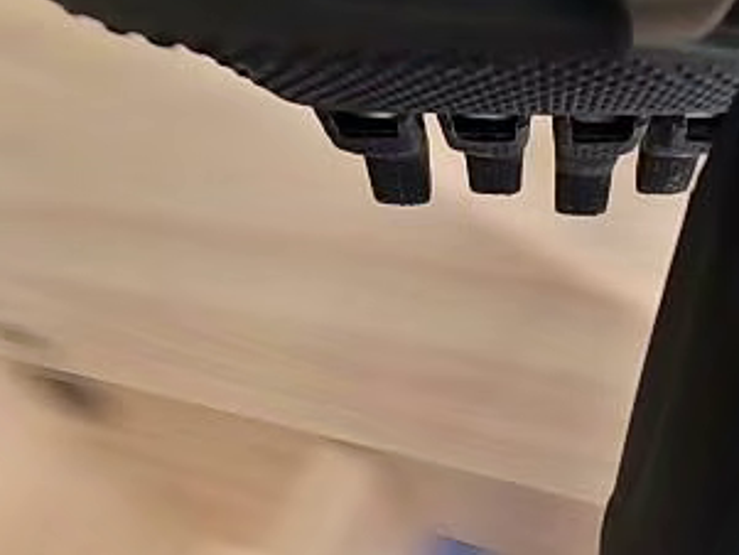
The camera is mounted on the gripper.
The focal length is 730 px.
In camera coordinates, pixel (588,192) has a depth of 14.8 cm.
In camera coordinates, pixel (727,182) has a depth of 5.5 cm.
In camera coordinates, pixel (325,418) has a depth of 46.9 cm.
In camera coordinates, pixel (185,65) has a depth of 35.4 cm.
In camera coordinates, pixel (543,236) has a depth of 28.3 cm.
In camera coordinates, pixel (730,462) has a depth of 5.4 cm.
